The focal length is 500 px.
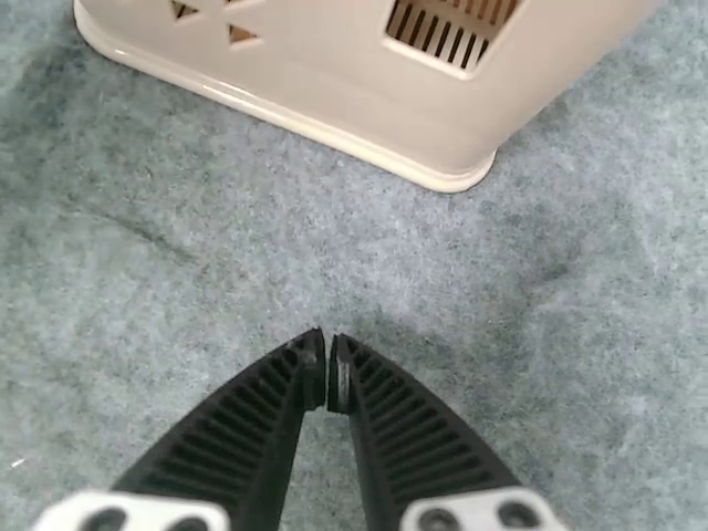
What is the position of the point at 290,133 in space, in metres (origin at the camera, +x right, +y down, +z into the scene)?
(-0.025, -0.045, 0.169)

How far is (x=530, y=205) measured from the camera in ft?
0.586

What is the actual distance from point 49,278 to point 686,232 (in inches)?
8.47

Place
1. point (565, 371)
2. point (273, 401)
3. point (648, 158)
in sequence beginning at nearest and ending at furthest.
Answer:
point (273, 401), point (565, 371), point (648, 158)

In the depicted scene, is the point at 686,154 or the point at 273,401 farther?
the point at 686,154

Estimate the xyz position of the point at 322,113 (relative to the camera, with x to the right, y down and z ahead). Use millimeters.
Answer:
(-14, -50, 162)

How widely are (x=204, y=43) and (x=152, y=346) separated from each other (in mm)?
91

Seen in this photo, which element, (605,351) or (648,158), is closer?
(605,351)

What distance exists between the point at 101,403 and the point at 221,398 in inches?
2.33

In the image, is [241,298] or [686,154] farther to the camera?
[686,154]

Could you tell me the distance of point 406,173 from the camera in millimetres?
171

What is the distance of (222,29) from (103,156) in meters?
0.054

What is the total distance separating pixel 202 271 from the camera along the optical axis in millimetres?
152

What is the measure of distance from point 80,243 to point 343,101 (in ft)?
0.291

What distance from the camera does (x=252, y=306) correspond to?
152mm

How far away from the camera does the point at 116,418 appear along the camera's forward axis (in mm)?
138

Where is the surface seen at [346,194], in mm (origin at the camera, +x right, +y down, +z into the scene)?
(-6, -24, 167)

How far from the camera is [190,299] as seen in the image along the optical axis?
149mm

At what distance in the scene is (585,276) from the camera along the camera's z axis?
175 mm

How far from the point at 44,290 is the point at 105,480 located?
5.6 cm

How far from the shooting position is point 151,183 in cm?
15.6

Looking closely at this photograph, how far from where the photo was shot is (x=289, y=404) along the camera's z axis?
0.104 metres

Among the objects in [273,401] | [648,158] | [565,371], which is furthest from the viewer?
[648,158]
